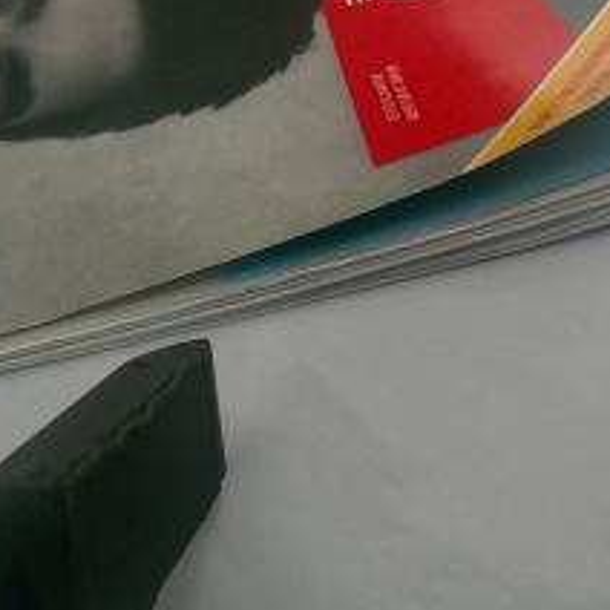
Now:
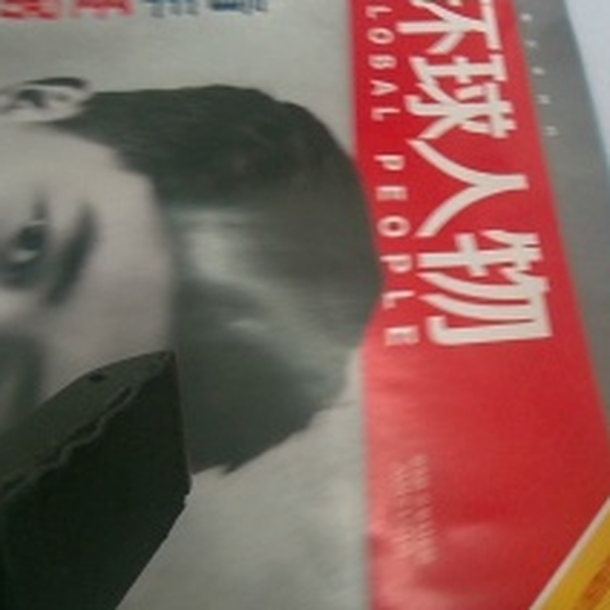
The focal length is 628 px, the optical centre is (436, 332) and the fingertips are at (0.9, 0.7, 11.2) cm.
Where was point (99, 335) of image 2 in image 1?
[75, 37]
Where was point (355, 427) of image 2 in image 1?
[329, 60]
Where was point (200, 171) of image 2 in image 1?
out of view
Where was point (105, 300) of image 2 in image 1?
[75, 12]
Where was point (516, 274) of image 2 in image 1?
out of view
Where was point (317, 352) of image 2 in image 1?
[284, 22]
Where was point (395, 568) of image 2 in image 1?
[385, 127]
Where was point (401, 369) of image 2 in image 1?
[362, 17]
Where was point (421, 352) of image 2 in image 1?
[377, 4]
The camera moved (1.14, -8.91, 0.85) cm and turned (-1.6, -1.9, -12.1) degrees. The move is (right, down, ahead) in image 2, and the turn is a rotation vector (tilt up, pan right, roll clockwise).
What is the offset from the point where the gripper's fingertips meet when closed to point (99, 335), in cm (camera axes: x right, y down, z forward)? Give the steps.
In image 1: (75, 37)
Lens distortion: small
Corrected for the turn = (75, 37) rotated by (1.6, 1.9, 12.1) degrees = (168, -47)
Parallax in y = -47 - 335 = -382 px
Pixels from centre = -47 - 332 = -379 px
Depth = (focal length * move down - pixels from centre * move ahead) / parallax = (628 * (-8.91) - (-379) * 0.85) / (-382) = (-5595.48 - (-322.15)) / (-382) = -5273.33 / (-382) = 13.8 cm
Right of the camera = (x - centre x) * depth / focal length = (99 - 436) * 13.8 / 628 = -7.4 cm
Down from the camera = (y - centre y) * depth / focal length = (335 - 332) * 13.8 / 628 = 0.1 cm
From the fingertips = (right, down, depth) - fingertips = (-7.4, 0.1, 13.8) - (0.9, 0.7, 11.2) = (-8.3, -0.6, 2.6) cm
Between the fingers? no
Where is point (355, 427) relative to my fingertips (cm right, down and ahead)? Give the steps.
In image 1: (329, 60)
Lens distortion: small
Corrected for the turn = (329, 60) rotated by (1.6, 1.9, 12.1) degrees = (411, 26)
Parallax in y = 26 - 427 = -401 px
Pixels from centre = 26 - 332 = -306 px
Depth = (focal length * move down - pixels from centre * move ahead) / parallax = (628 * (-8.91) - (-306) * 0.85) / (-401) = (-5595.48 - (-260.1)) / (-401) = -5335.38 / (-401) = 13.3 cm
Right of the camera = (x - centre x) * depth / focal length = (355 - 436) * 13.3 / 628 = -1.7 cm
Down from the camera = (y - centre y) * depth / focal length = (427 - 332) * 13.3 / 628 = 2.0 cm
From the fingertips = (right, down, depth) - fingertips = (-1.7, 2.0, 13.3) - (0.9, 0.7, 11.2) = (-2.6, 1.3, 2.1) cm
Between the fingers? no
